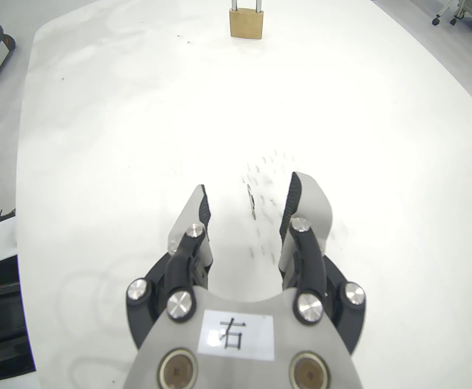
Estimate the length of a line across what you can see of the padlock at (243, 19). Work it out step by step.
Actual size ≈ 4.5 cm
Endpoints: (229, 19), (263, 19)
Apparent size = 263 − 229 = 34 px
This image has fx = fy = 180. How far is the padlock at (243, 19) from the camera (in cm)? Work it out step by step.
Depth = focal length × actual size ÷ apparent size = 180 × 4.5 ÷ 34 = 23.8 cm
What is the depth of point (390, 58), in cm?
21.7
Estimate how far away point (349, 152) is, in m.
0.17
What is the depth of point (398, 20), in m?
0.24
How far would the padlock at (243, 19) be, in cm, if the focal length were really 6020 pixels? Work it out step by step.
Depth = focal length × actual size ÷ apparent size = 6020 × 4.5 ÷ 34 = 796.8 cm
